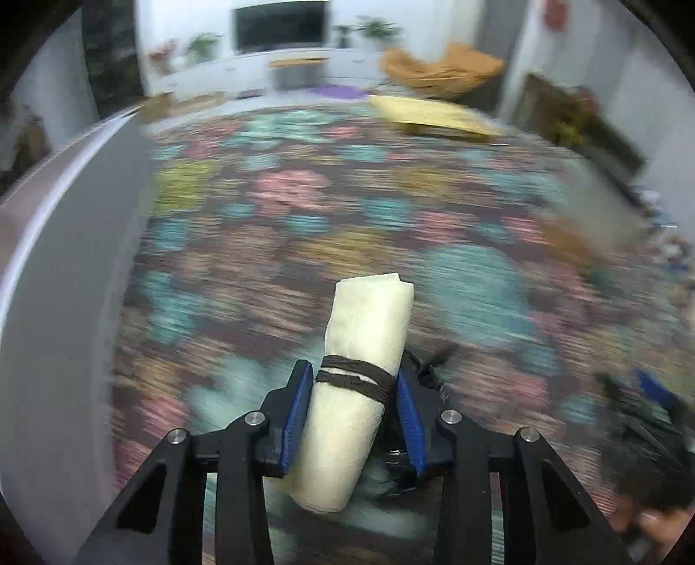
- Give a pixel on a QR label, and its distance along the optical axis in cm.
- not in view
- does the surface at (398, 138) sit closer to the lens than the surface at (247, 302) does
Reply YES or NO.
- NO
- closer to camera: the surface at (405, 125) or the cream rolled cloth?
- the cream rolled cloth
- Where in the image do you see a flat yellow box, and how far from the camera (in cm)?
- (430, 114), 33 cm
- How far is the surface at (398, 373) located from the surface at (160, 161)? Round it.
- approx. 37 cm
